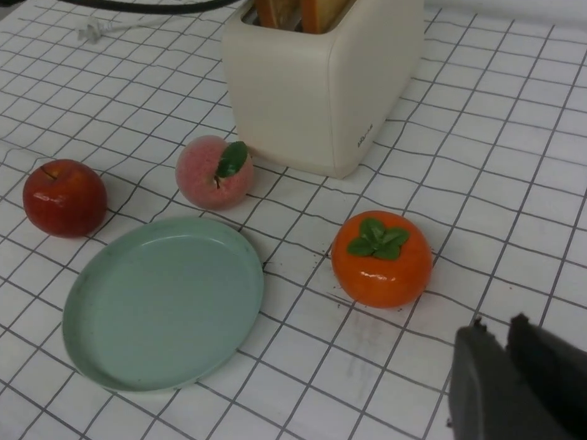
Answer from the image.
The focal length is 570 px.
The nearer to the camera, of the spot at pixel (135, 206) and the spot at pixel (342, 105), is the spot at pixel (342, 105).
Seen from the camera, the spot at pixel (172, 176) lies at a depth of 666mm.
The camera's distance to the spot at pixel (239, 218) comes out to 609mm.
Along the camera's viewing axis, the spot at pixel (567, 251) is 520mm out.
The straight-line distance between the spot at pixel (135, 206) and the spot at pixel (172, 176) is 57mm.
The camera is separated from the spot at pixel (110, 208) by 646mm.
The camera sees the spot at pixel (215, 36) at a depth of 859mm.
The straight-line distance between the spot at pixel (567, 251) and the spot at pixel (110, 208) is 476mm.
